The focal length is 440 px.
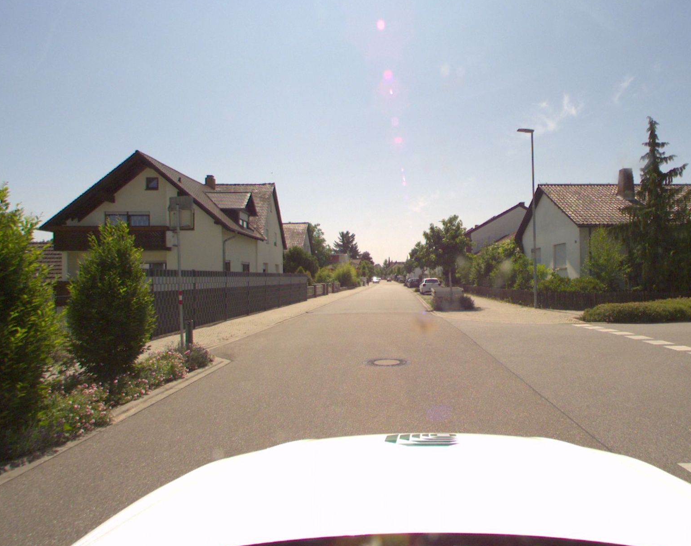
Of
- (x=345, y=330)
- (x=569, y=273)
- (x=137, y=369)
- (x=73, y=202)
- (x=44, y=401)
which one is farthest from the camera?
(x=73, y=202)

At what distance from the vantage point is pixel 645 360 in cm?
717

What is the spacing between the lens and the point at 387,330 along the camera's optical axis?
1283cm

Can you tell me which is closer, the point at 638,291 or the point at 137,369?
the point at 137,369

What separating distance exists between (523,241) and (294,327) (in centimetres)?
2010

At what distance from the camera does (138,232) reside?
2509cm

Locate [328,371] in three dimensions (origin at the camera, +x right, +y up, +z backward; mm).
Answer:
(-230, -1606, -7365)

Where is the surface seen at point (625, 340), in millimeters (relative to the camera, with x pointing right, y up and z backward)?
(6662, -1584, -9466)

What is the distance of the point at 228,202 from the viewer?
29.4m

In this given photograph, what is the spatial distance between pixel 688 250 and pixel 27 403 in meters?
20.8

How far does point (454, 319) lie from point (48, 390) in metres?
13.5

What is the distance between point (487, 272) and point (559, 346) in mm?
23304

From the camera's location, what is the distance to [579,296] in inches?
667

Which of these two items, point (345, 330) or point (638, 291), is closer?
point (345, 330)

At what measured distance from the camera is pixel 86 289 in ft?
22.9

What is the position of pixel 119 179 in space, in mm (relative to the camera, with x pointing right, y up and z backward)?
(-11984, 5056, -26075)

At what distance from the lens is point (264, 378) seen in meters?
7.33

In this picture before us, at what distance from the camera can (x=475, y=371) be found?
270 inches

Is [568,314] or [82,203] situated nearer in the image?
[568,314]

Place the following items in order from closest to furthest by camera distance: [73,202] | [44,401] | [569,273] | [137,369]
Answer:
[44,401] < [137,369] < [569,273] < [73,202]

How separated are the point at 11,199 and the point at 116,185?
2362cm

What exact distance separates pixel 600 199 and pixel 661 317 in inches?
464

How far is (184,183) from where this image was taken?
29300 millimetres
